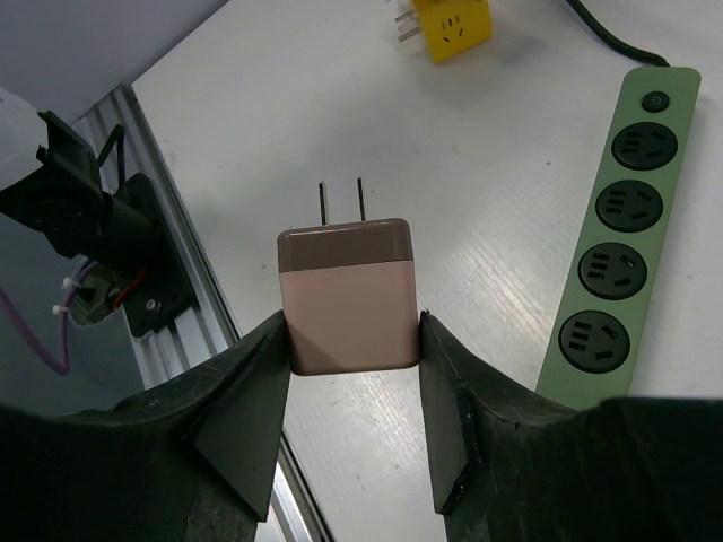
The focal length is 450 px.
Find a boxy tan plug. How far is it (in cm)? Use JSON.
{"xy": [345, 273], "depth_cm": 13.1}
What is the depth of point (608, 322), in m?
0.252
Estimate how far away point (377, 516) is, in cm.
28.7
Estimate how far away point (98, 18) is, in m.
0.550
